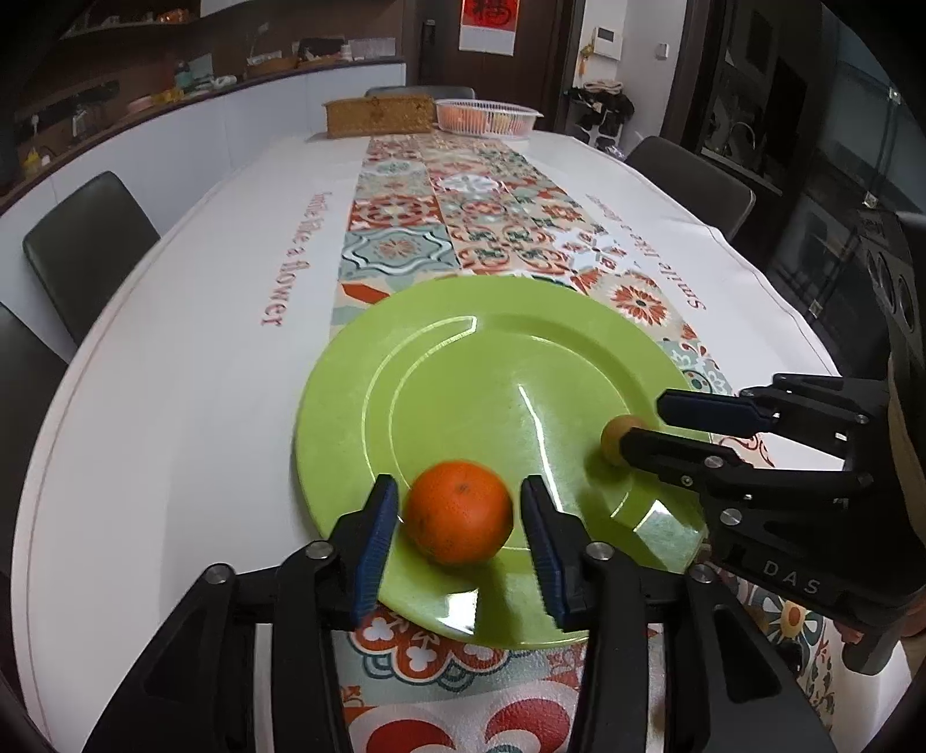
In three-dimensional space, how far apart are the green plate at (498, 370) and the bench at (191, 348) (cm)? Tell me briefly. Somewhere around 22.4 centimeters.
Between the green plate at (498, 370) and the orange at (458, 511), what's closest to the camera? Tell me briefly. The orange is closer.
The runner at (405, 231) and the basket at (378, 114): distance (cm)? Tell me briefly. Roughly 58.7 centimeters in a straight line.
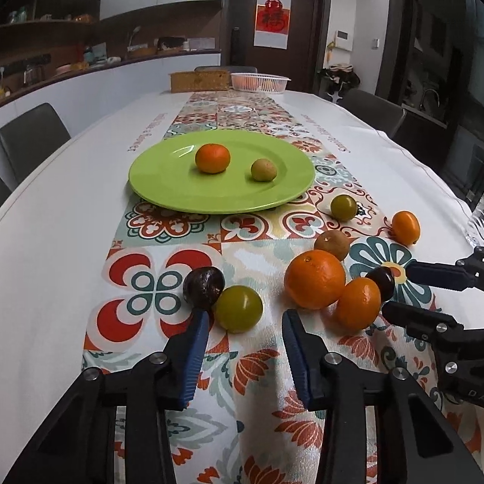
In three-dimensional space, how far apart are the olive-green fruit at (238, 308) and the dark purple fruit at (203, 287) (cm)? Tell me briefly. Somewhere around 2.5 centimeters.
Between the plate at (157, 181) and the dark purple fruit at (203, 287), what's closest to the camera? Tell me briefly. The dark purple fruit is closer.
